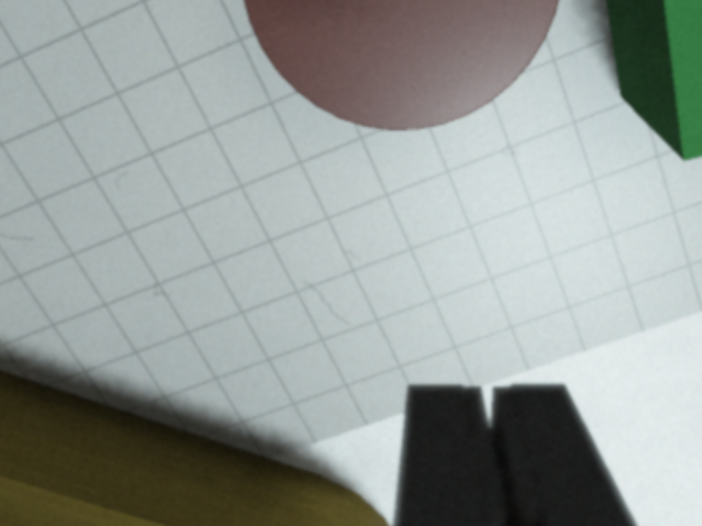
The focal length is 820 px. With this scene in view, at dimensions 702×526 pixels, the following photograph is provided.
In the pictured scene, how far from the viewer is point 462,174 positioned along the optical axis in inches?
7.74

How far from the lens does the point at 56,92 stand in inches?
7.49

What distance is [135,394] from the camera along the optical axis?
22.8 centimetres

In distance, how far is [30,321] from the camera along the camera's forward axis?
21.9cm

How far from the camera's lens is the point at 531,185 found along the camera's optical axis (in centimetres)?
19.7

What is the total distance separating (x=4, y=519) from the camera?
0.246 metres

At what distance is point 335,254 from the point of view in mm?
207

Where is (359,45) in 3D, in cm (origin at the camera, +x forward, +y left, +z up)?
(14.6, -0.2, 3.9)

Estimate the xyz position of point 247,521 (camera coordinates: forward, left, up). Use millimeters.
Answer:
(214, 26, -66)

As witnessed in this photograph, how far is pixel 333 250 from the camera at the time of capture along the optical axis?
0.679 ft

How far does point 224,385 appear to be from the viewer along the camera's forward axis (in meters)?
0.226

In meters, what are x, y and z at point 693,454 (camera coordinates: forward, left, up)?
(0.234, -0.098, -0.055)
